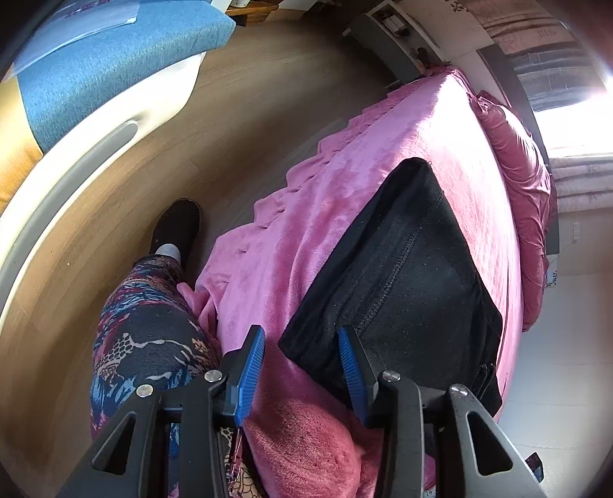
Input: Is the spot at (385, 226) more distant from the camera than 0.29 m? True or false?
Output: false
Input: Is the spot at (379, 285) more distant from the camera than 0.08 m? True or false?
Output: true
Input: Is the spot at (493, 358) more distant from the camera than 0.13 m? True or false?
Output: true
